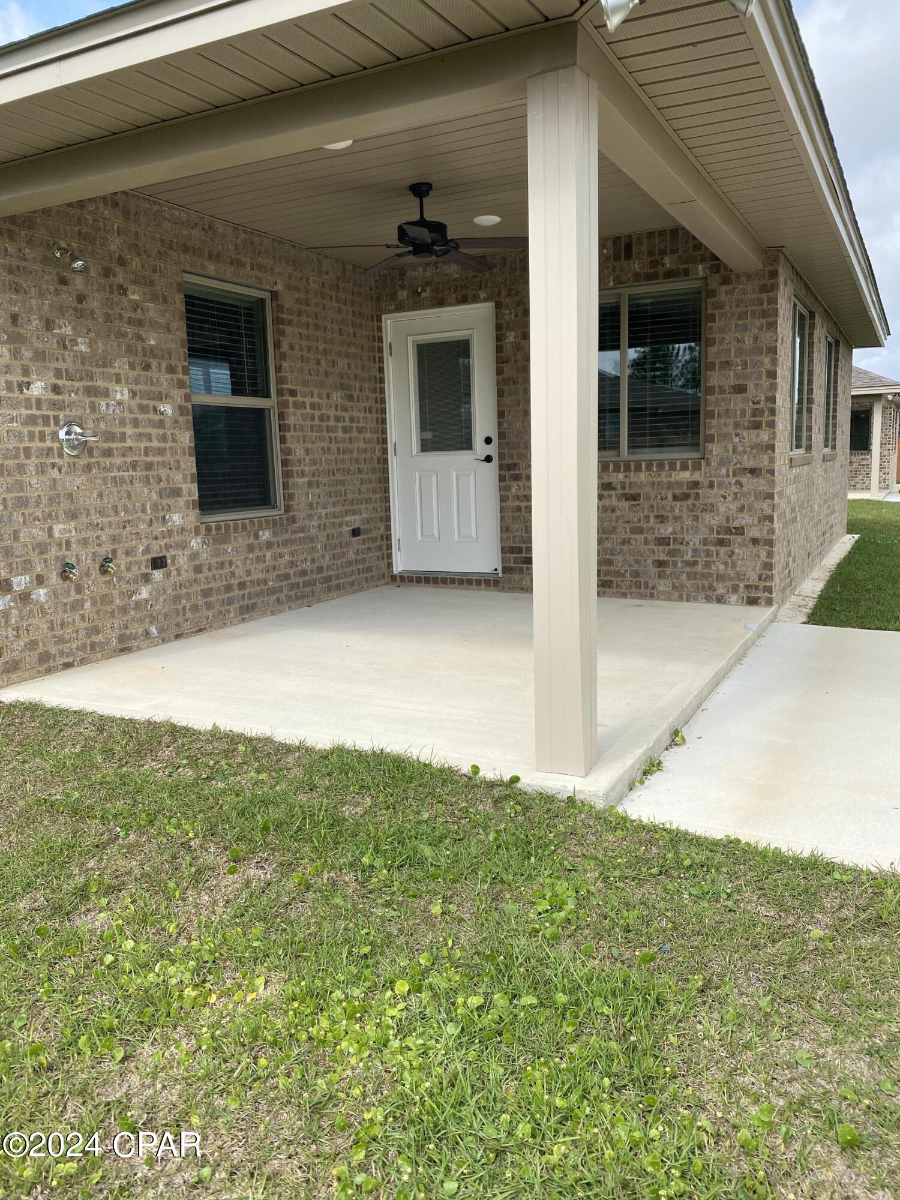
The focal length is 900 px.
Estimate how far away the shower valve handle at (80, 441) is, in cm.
469.0
